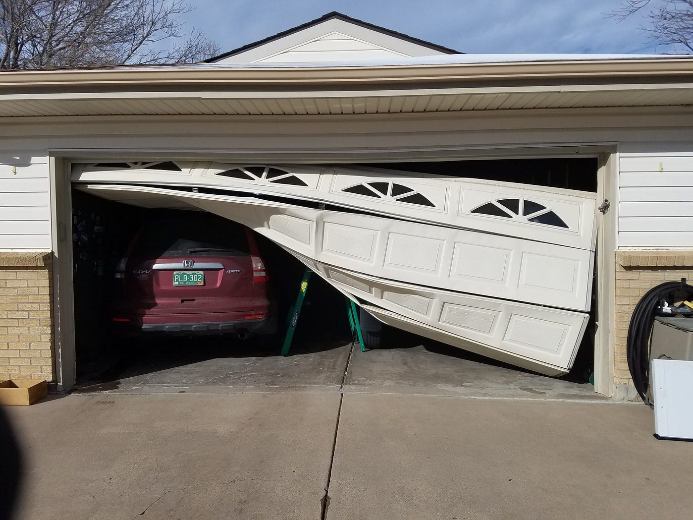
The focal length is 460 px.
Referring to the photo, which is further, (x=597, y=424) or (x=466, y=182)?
(x=466, y=182)

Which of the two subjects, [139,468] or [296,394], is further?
[296,394]

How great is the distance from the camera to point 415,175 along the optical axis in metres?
4.82

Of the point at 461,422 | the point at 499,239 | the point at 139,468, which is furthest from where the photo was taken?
the point at 499,239

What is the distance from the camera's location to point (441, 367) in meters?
5.39

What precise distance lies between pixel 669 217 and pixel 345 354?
3.78 metres

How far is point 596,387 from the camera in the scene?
459cm

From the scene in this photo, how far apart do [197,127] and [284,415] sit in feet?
9.53

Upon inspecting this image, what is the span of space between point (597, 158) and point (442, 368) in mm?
2778

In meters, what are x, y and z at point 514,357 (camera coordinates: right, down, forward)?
(1.74, 1.00, 4.76)

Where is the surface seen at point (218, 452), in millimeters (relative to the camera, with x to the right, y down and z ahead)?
(-945, 1417, 3398)

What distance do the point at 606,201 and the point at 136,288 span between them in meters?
4.91

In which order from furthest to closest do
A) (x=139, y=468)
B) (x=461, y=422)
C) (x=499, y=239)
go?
(x=499, y=239), (x=461, y=422), (x=139, y=468)

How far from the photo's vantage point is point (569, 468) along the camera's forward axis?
3.22 m

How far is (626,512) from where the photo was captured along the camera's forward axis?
275 cm

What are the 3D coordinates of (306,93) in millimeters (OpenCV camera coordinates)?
(-346, -1449, 4032)

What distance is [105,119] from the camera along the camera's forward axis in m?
4.60

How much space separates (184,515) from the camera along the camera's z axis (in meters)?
2.73

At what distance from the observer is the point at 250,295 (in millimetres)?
5157

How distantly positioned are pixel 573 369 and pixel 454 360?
1338mm

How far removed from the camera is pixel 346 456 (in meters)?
3.33

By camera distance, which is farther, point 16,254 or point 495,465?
point 16,254

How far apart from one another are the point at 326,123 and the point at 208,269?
6.62ft
